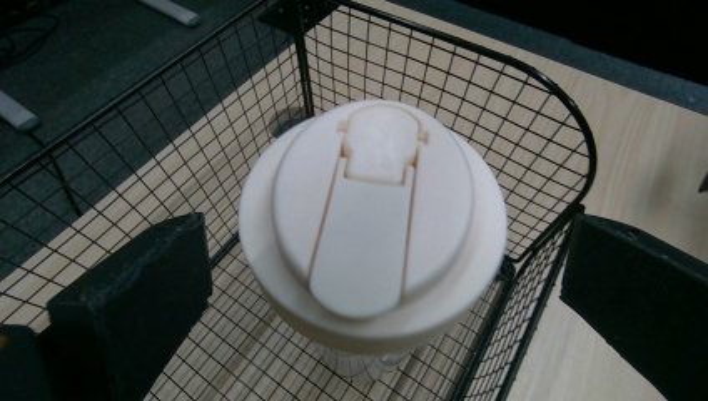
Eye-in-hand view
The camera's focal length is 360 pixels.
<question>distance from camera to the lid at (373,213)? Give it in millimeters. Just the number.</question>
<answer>97</answer>
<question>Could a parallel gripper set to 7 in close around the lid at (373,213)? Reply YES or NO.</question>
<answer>YES</answer>
